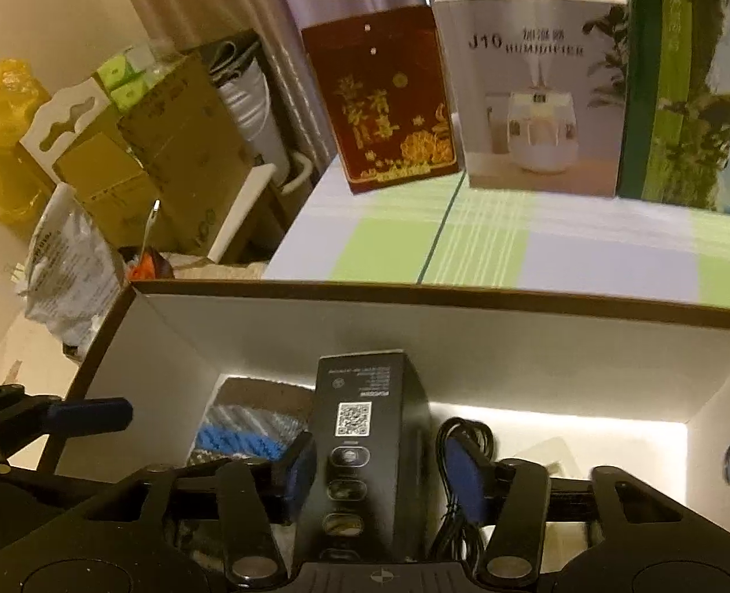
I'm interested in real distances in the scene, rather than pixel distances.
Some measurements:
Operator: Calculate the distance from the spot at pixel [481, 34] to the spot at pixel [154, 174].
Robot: About 79.1 cm.
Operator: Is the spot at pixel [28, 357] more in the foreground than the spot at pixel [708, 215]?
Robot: Nope.
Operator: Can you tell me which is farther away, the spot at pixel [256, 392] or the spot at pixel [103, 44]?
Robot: The spot at pixel [103, 44].
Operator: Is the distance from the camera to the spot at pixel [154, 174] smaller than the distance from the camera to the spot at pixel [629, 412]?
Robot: Nope.
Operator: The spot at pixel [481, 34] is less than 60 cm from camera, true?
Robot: Yep.
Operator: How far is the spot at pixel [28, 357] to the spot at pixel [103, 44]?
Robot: About 114.3 cm.
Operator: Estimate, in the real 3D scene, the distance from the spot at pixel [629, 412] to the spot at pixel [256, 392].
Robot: About 23.2 cm.
